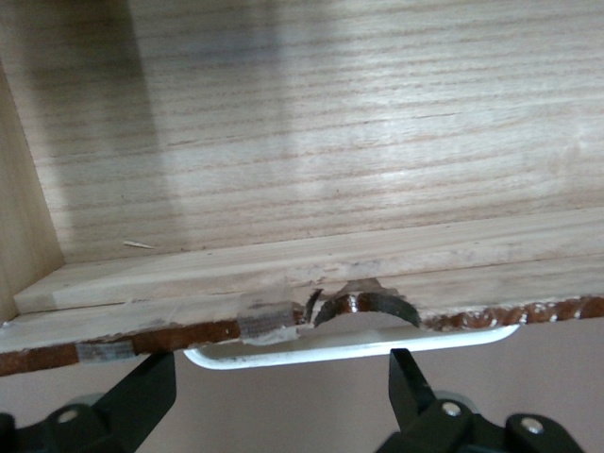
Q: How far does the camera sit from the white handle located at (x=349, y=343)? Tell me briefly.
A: The white handle located at (x=349, y=343) has a depth from the camera of 0.18m.
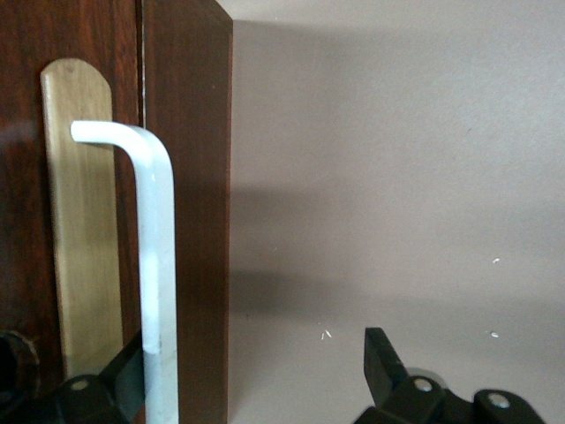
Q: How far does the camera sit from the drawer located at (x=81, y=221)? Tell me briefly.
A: The drawer located at (x=81, y=221) has a depth from the camera of 0.13m.
